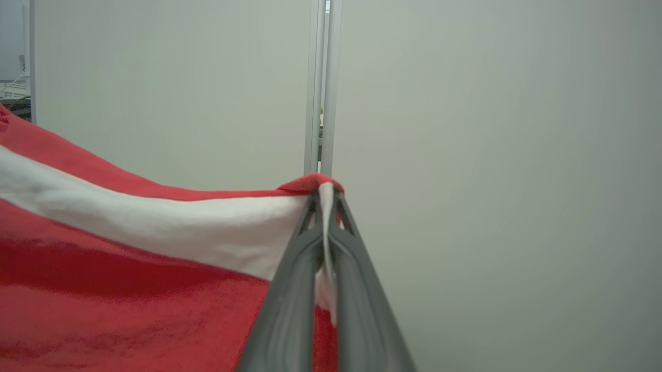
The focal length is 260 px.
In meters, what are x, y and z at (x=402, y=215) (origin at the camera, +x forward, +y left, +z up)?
(0.666, -0.191, -0.086)

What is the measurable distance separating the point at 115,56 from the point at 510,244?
1250 millimetres

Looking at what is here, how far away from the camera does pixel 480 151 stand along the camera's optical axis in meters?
0.621

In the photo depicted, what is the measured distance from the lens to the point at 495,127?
0.610 metres

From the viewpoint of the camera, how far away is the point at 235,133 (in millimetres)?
723

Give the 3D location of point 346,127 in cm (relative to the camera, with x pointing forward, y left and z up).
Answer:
(67.4, -4.4, 14.8)

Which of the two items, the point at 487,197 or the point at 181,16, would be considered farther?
the point at 181,16

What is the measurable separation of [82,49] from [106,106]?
202 mm

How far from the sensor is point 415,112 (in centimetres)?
64.0

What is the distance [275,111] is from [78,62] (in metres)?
0.691

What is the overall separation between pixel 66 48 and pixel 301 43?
0.795 meters

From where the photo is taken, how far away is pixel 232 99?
71.5cm

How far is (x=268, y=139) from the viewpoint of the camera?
2.326 feet

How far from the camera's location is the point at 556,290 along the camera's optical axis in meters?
0.613

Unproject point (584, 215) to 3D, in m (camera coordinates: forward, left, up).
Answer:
(0.591, -0.621, -0.081)

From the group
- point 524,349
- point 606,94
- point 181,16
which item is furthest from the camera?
point 181,16

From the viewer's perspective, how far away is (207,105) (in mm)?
728

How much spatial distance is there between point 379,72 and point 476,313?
2.230ft

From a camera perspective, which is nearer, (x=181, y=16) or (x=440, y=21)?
(x=440, y=21)

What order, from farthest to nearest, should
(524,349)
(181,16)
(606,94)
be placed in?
1. (181,16)
2. (524,349)
3. (606,94)

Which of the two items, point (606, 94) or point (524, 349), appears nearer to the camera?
point (606, 94)

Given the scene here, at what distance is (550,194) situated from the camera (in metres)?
0.600

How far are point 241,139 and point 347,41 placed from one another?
392 millimetres
